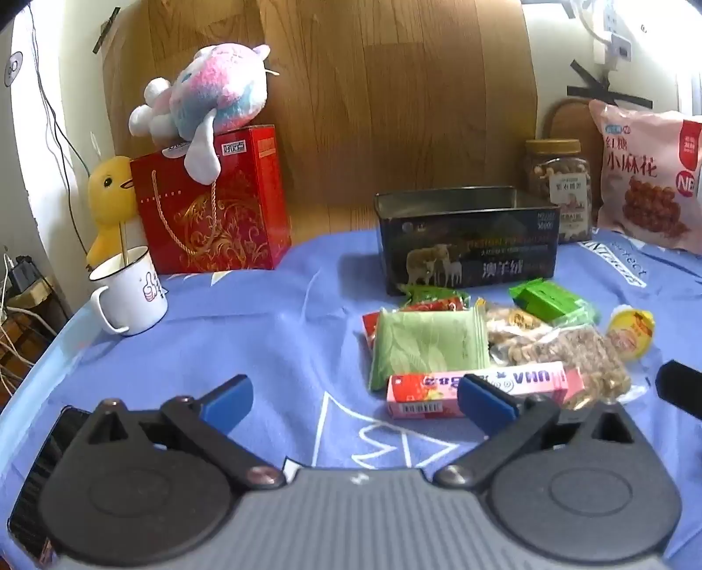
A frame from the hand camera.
Behind the spot at (565, 431), at a greater camera distance, sits the spot at (301, 279), by 12.0 inches.
The z-distance from the camera to the spot at (568, 269) is 13.5 inches.
The nearer to the camera, of the spot at (599, 482) and the spot at (594, 110), is the spot at (599, 482).
The camera is separated from the spot at (592, 72) by 13.7 inches.
The distance between the lens and the spot at (278, 164) is 17.2 inches.
The distance separating the spot at (592, 72) and the spot at (568, 269) is roughly 15.2 inches.
